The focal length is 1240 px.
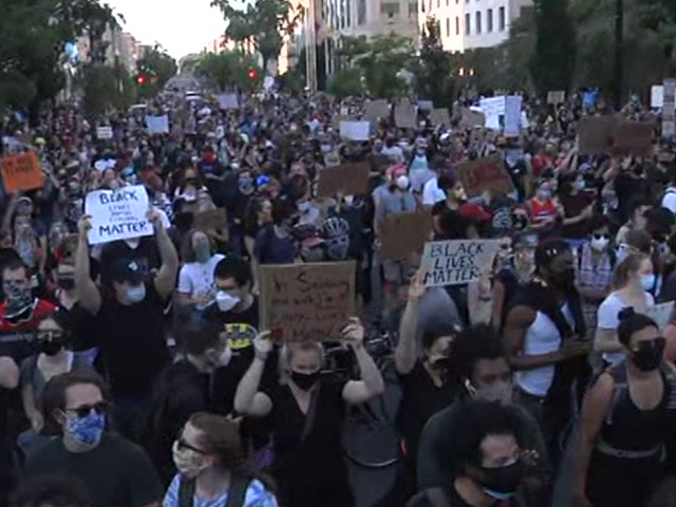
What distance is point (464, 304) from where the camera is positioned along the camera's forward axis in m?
8.03

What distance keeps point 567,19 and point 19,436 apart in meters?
29.9

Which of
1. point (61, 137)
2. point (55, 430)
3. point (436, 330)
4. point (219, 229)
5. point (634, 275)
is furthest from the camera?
point (61, 137)

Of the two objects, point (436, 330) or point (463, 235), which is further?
point (463, 235)

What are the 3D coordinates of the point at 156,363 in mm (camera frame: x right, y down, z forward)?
(-1011, 616, 6911)

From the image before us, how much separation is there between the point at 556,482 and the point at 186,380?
2.81 metres

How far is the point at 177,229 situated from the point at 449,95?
94.6ft

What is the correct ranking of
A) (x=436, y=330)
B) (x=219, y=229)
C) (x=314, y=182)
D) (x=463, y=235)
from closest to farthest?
1. (x=436, y=330)
2. (x=463, y=235)
3. (x=219, y=229)
4. (x=314, y=182)

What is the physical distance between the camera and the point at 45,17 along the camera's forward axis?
3492 centimetres

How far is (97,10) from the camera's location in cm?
4445

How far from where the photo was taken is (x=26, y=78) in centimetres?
3224

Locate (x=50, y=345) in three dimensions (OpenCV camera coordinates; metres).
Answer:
(-1.40, 0.45, 6.02)

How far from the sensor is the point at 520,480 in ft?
12.6

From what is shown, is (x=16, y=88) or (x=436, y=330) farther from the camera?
(x=16, y=88)

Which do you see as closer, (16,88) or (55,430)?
(55,430)

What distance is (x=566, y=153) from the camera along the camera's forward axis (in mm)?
17208

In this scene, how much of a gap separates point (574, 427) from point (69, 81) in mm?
52693

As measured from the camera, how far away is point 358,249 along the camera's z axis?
478 inches

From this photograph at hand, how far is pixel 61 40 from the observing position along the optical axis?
1445 inches

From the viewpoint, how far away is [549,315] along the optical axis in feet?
22.2

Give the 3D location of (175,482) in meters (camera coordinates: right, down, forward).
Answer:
(-0.55, 0.78, 4.20)

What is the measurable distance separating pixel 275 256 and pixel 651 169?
6123 millimetres

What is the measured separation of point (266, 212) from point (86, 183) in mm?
7211
